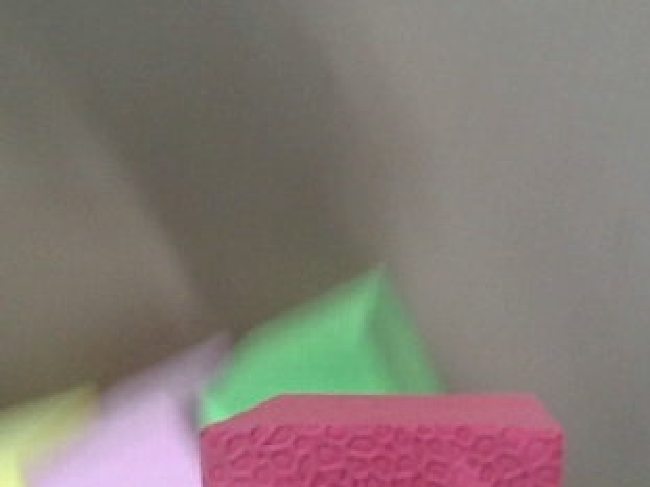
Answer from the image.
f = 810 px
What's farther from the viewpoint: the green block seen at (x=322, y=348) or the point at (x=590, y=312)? The point at (x=590, y=312).
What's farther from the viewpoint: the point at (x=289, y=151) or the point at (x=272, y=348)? The point at (x=289, y=151).
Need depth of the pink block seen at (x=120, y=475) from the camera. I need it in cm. 27.0 cm.
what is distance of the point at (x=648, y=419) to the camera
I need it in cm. 29.5 cm.
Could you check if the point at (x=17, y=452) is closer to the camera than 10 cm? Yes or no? No.
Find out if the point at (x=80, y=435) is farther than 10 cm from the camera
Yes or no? Yes.
